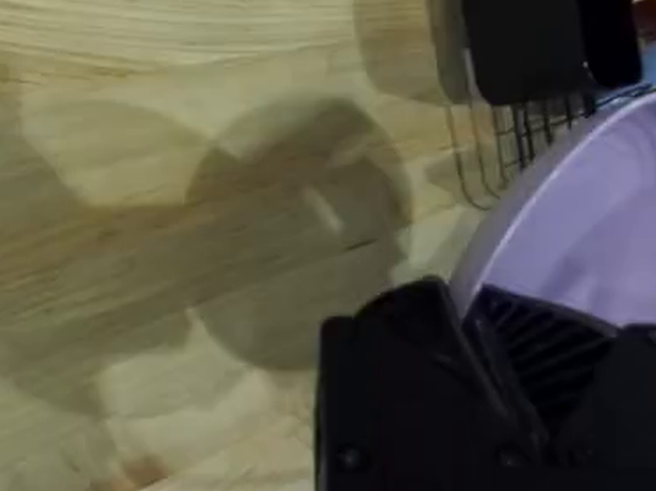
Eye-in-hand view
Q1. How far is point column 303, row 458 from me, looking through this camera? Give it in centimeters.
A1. 43 centimeters or so.

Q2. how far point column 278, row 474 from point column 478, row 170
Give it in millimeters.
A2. 279 millimeters

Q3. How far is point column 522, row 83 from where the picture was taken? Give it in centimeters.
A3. Looks like 43 centimeters.

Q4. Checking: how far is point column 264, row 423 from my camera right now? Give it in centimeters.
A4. Approximately 41 centimeters.

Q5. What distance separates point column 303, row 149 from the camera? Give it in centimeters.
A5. Around 42 centimeters.

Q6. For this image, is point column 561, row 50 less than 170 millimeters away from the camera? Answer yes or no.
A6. no

